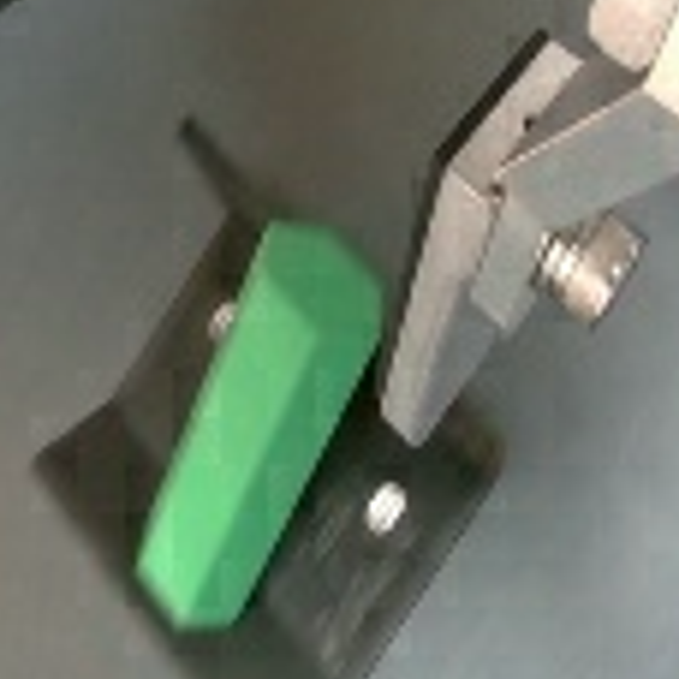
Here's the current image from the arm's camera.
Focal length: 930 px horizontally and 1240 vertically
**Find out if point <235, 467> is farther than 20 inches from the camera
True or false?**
False

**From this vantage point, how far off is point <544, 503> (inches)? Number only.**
12.9

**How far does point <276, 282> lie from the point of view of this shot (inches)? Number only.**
10.0

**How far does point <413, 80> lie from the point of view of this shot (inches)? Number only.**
13.9

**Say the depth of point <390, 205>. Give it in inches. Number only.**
13.7

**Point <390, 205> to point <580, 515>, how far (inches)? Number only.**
4.0

